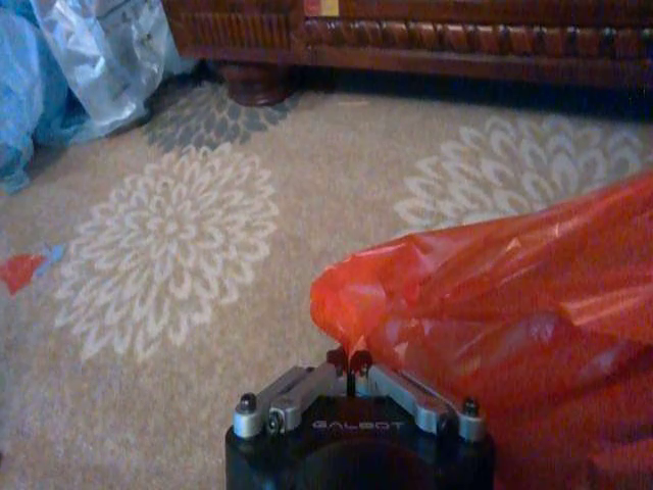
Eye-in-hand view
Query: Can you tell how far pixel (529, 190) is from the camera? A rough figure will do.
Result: About 48 centimetres
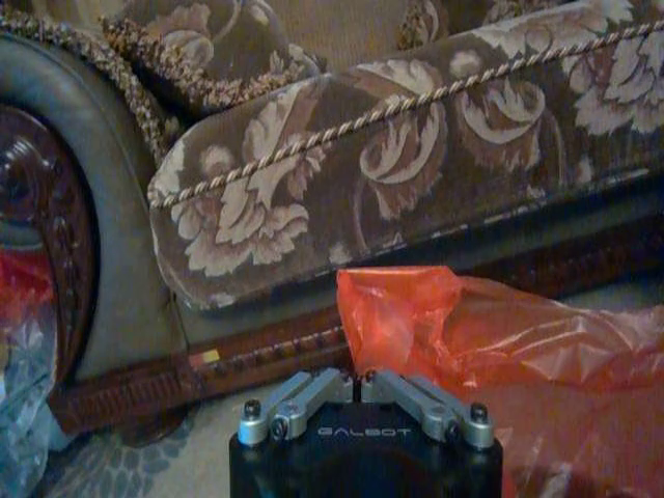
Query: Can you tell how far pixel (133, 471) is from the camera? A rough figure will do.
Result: About 68 centimetres
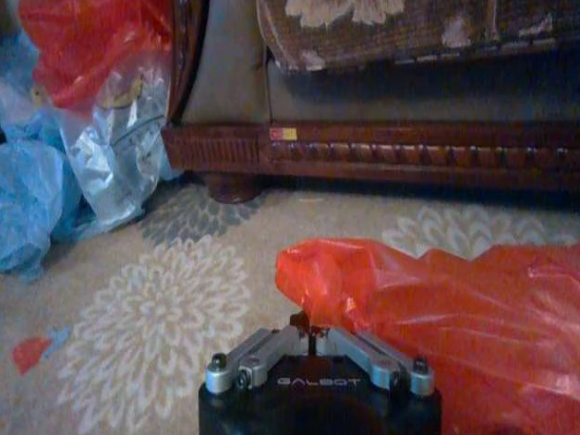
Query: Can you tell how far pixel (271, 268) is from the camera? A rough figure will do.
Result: About 58 centimetres
